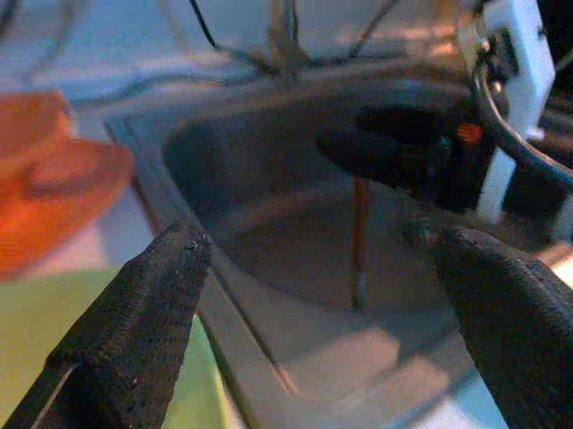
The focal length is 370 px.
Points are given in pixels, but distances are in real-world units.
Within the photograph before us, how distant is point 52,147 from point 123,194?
66 mm

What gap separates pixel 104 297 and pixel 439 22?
775 mm

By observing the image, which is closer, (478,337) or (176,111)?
(478,337)

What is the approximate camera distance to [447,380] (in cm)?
15.9

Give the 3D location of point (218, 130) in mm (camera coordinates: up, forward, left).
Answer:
(103, 432, 84)

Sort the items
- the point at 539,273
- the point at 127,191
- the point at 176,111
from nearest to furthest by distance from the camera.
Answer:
the point at 539,273 → the point at 127,191 → the point at 176,111

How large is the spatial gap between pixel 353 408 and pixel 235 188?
36.1 cm

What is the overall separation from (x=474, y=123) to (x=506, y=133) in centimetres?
3.0

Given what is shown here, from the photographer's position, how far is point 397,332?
0.587 ft

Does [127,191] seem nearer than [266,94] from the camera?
Yes

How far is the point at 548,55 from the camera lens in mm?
156

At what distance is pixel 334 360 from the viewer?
166 millimetres

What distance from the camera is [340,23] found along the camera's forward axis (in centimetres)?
56.1

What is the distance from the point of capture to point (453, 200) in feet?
0.657

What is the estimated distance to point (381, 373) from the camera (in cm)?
16.1

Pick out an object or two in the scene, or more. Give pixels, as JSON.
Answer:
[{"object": "thin brown stick", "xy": [357, 240]}]

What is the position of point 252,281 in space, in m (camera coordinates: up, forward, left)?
(-0.038, 0.209, 0.021)

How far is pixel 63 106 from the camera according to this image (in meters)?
0.262
